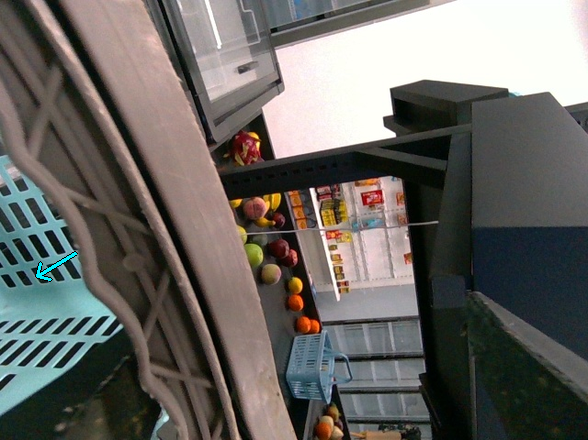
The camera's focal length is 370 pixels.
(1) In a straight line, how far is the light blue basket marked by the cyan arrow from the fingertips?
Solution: 29.5 cm
